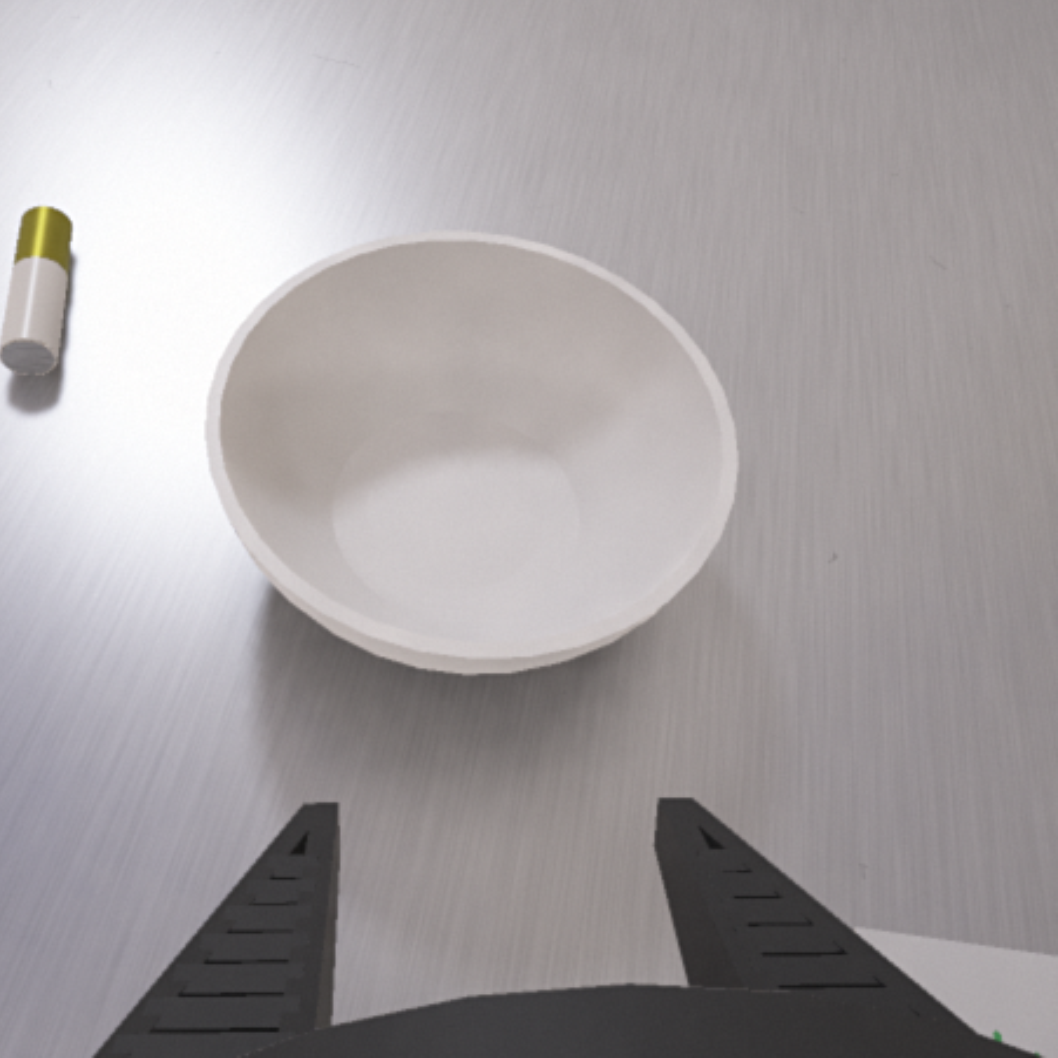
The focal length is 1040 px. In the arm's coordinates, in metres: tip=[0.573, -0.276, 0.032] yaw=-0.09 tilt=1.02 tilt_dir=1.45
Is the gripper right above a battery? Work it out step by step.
Battery: at (36, 292)
Where the gripper would land if lowered straight down: (437, 980)
Offset right in the picture ≈ -0.099 m
Offset up in the picture ≈ 0.154 m
Picture right, in the arm's axes = (cos(yaw), sin(yaw)) = (cos(-0.09), sin(-0.09)) = (0.996, -0.090)
Picture up, in the arm's axes = (-sin(yaw), cos(yaw)) = (0.090, 0.996)
Move = offset right × picture right + offset up × picture up = -0.099 × (0.996, -0.090) + 0.154 × (0.090, 0.996) = (-0.085, 0.162) m
Target = tip + move = (0.573, -0.276) + (-0.085, 0.162) = (0.488, -0.114) m
Distance to move = √((-0.085)² + 0.162²) = 0.183 m
Lined up (within 0.02 m)? 0.183 ≥ 0.02, so no
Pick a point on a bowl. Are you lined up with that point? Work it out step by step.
Bowl: at (470, 451)
Where the gripper would land if lowered straight down: (437, 980)
Offset right in the picture ≈ 0.012 m
Offset up in the picture ≈ 0.114 m
Picture right, in the arm's axes = (cos(yaw), sin(yaw)) = (cos(-0.09), sin(-0.09)) = (0.996, -0.090)
Picture up, in the arm's axes = (-sin(yaw), cos(yaw)) = (0.090, 0.996)
Move = offset right × picture right + offset up × picture up = 0.012 × (0.996, -0.090) + 0.114 × (0.090, 0.996) = (0.022, 0.112) m
Target = tip + move = (0.573, -0.276) + (0.022, 0.112) = (0.595, -0.164) m
Distance to move = √(0.022² + 0.112²) = 0.114 m
Lined up (within 0.02 m)? 0.114 ≥ 0.02, so no
